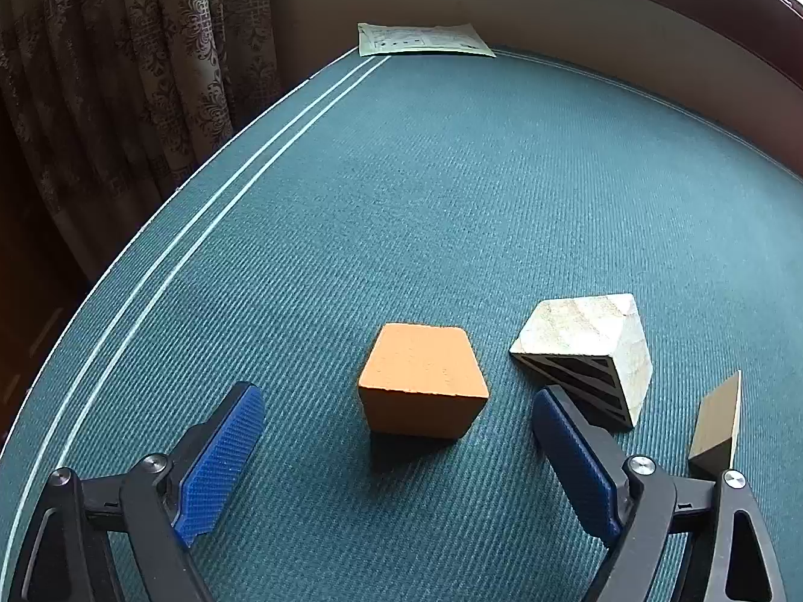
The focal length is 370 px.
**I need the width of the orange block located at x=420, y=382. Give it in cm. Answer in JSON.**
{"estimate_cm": 3.1}

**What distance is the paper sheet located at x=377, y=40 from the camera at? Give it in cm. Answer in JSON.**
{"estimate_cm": 35.0}

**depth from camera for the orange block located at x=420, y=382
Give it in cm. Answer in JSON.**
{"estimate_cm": 8.6}

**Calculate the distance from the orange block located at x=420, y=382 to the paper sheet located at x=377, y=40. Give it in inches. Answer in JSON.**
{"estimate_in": 15.6}

